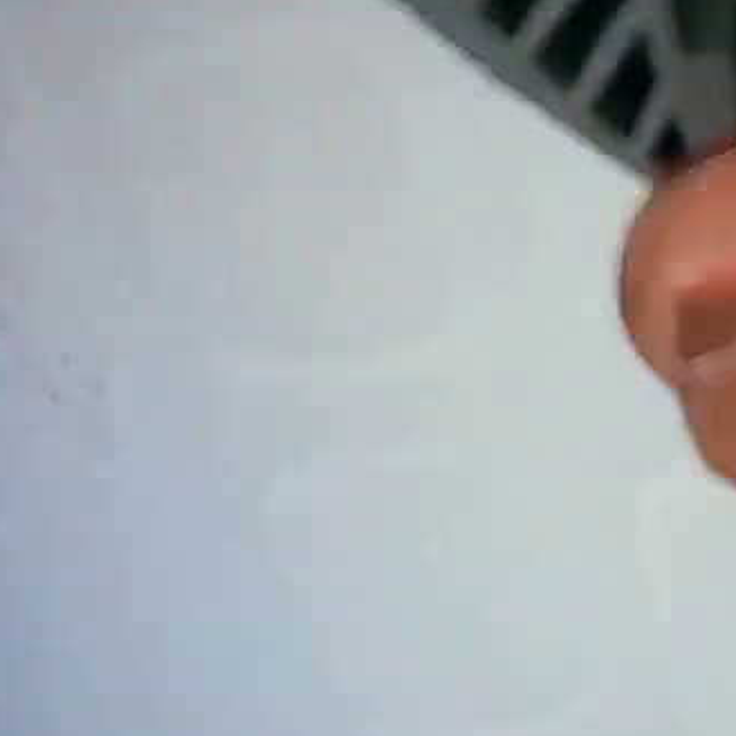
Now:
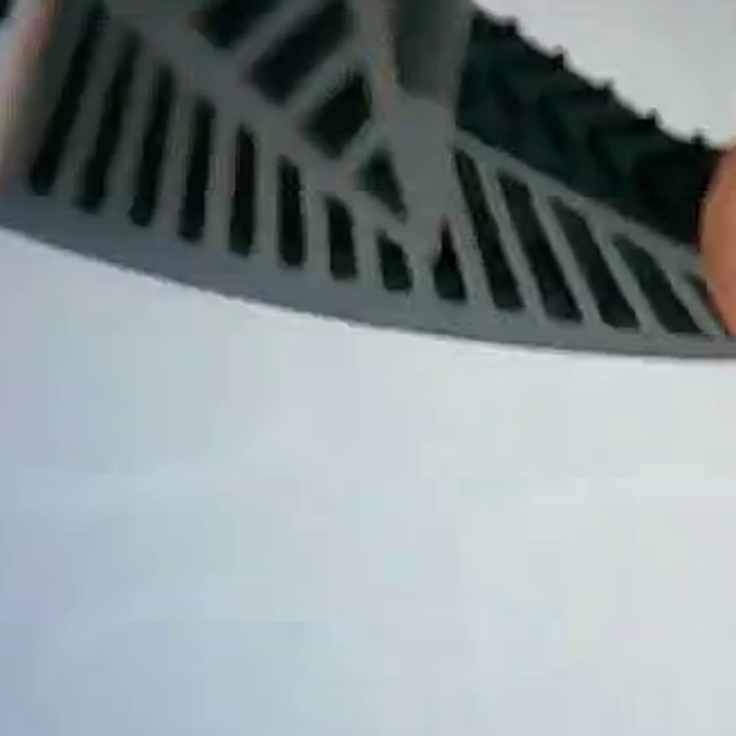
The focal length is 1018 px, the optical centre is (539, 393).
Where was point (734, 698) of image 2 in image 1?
out of view
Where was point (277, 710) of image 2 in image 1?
out of view
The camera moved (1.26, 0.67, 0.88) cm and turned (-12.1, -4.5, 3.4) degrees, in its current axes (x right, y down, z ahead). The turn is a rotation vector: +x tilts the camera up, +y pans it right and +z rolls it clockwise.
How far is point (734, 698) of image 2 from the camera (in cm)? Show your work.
Same point in image 1: out of view, so can't triangulate
Estimated depth ≈ 25.1 cm
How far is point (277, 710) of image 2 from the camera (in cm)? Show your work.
Same point in image 1: out of view, so can't triangulate
Estimated depth ≈ 22.1 cm
